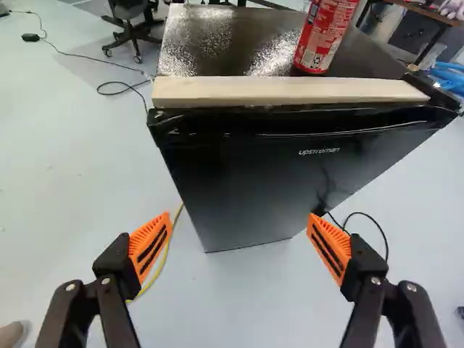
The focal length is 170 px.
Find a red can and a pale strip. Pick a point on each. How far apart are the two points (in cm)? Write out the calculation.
Red can: pixel (324, 35), depth ~ 22.8 cm
Pale strip: pixel (290, 90), depth ~ 24.9 cm
Difference across the image ~ 7.6 cm
Depth difference = 24.9 - 22.8 = 2.1 cm
Distance = sqrt(difference across the image**2 + depth difference**2) = sqrt(7.6**2 + 2.1**2) = 7.9 cm
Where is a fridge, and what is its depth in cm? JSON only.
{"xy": [246, 175], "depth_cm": 31.7}
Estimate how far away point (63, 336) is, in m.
0.076
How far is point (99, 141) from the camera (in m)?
1.127
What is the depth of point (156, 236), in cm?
15.1
